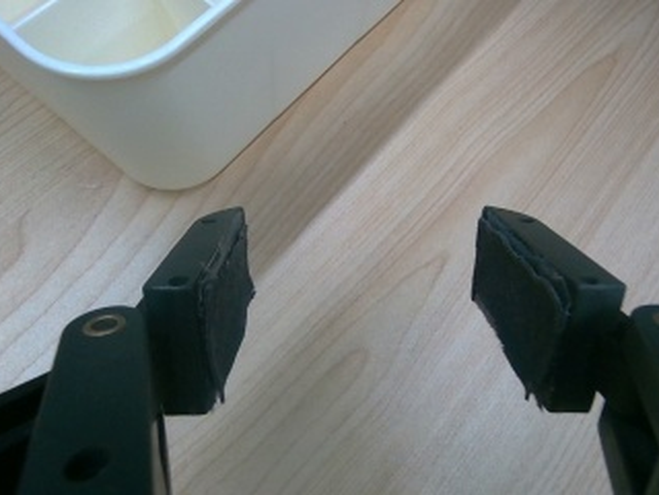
depth reading for the point at (622, 122): 20 centimetres.
the point at (439, 242) distance from viewpoint: 18 centimetres.
the point at (647, 248) depth: 18 centimetres.
foreground pick, the point at (517, 110) vs the point at (198, 126): The point at (198, 126).
dist the point at (622, 122) to the point at (464, 188): 9 centimetres.
